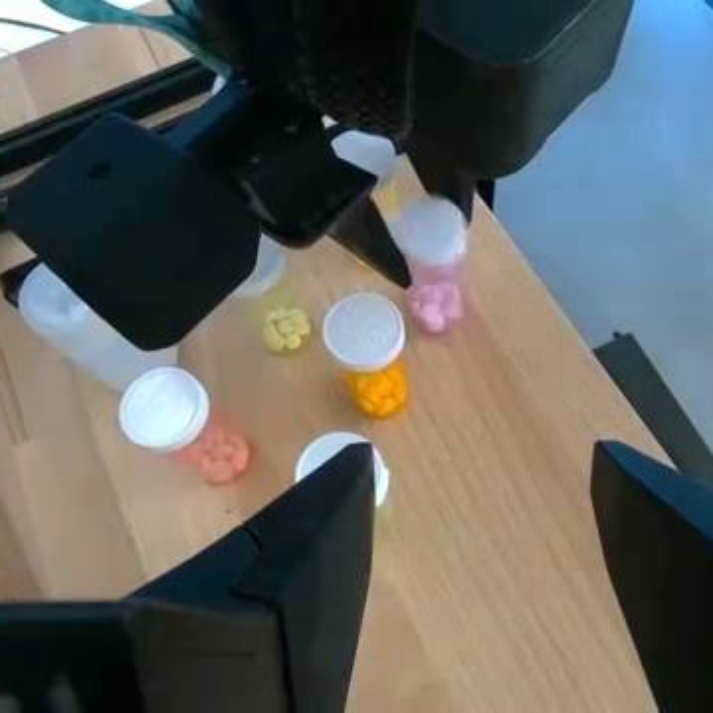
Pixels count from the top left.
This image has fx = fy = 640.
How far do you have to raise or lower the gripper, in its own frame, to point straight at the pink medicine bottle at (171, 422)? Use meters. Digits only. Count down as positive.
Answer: 0.032
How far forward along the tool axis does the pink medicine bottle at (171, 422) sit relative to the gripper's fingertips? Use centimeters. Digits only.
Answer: 8.2
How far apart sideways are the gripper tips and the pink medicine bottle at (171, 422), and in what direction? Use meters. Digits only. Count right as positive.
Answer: -0.091
